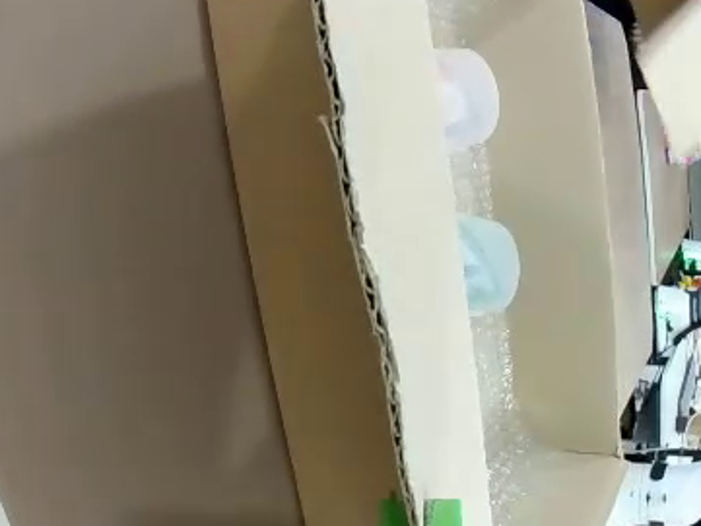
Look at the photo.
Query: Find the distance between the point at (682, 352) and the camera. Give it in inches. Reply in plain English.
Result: The point at (682, 352) is at a depth of 96.5 inches.
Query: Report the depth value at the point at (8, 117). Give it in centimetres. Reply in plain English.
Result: The depth of the point at (8, 117) is 20.0 centimetres.
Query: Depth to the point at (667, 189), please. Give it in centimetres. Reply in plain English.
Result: Relative to the camera, the point at (667, 189) sits at a depth of 220.4 centimetres.
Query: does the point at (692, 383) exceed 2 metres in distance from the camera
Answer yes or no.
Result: yes
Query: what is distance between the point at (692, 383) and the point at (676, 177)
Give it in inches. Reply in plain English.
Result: The Euclidean distance from the point at (692, 383) to the point at (676, 177) measures 34.0 inches.
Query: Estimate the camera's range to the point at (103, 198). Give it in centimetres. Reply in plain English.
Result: The range from the camera to the point at (103, 198) is 22.9 centimetres.
